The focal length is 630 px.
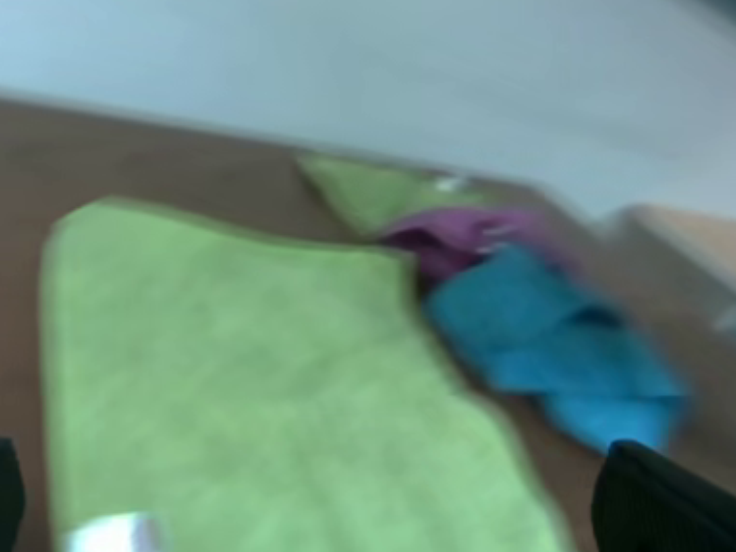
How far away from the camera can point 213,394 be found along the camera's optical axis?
37.3 centimetres

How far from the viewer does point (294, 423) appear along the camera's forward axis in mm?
389

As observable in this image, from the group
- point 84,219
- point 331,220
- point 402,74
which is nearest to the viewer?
point 84,219

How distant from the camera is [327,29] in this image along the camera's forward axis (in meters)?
0.723

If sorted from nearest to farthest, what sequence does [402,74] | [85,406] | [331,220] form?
1. [85,406]
2. [331,220]
3. [402,74]

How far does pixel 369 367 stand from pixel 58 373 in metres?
0.223

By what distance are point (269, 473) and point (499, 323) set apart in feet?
0.817

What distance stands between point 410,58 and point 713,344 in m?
0.559

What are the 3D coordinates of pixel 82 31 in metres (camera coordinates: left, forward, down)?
(0.277, 0.571, -0.237)

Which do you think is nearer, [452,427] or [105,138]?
[452,427]

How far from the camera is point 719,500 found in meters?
0.078

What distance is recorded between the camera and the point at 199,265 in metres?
0.473

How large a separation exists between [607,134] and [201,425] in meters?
1.036

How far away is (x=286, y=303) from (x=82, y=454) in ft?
0.707

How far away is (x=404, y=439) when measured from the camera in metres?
0.428

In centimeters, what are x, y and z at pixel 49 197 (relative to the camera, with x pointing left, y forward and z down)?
(24.1, 44.8, -5.9)

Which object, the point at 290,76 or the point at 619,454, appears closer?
the point at 619,454

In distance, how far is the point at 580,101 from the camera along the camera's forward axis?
106.5 cm

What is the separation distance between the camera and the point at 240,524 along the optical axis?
0.314m

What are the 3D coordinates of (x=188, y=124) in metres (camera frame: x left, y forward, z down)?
(0.201, 0.678, -0.169)

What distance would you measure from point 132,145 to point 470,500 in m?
0.425

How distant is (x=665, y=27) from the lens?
1054 millimetres

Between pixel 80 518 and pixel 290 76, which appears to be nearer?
pixel 80 518
